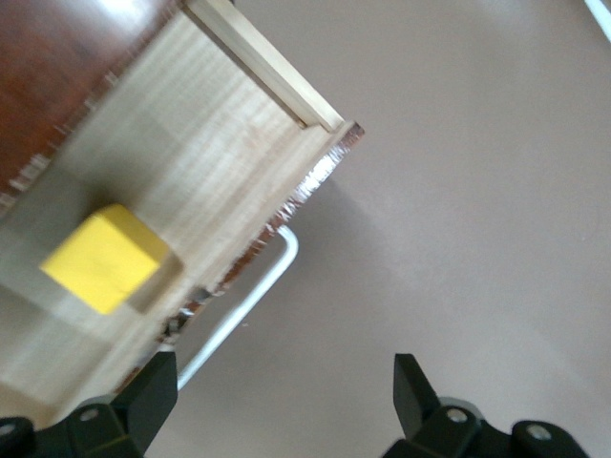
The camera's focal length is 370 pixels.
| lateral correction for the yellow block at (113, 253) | Left by 10.9 centimeters |
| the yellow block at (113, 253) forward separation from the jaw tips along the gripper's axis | 6.5 centimeters |
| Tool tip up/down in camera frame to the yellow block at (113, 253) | Up |
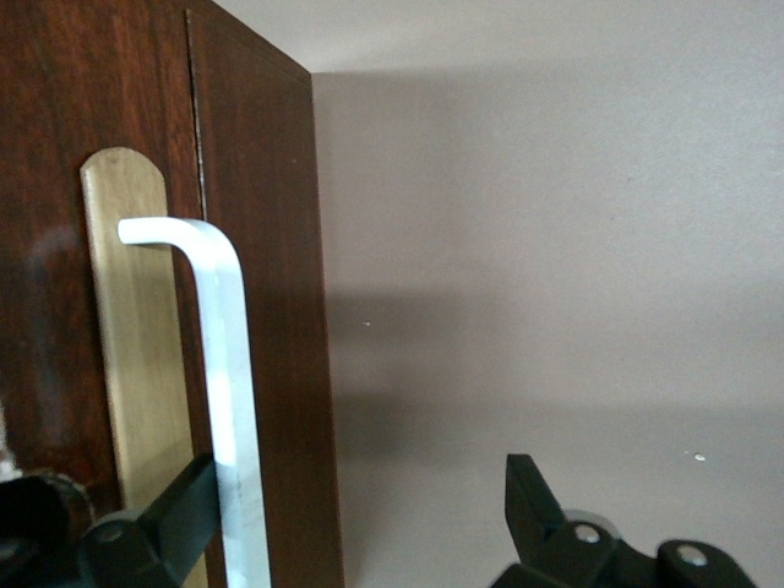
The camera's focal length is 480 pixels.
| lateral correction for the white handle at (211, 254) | Left by 4.0 centimeters |
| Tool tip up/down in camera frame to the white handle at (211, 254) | Up |
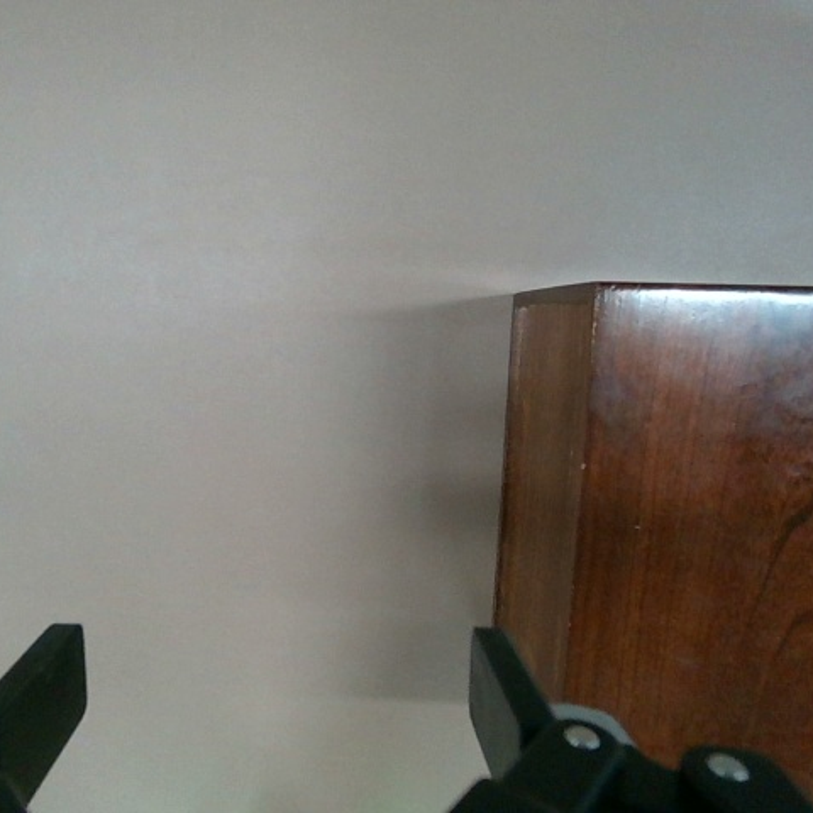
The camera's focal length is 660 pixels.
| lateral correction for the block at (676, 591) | Right by 23.9 centimeters |
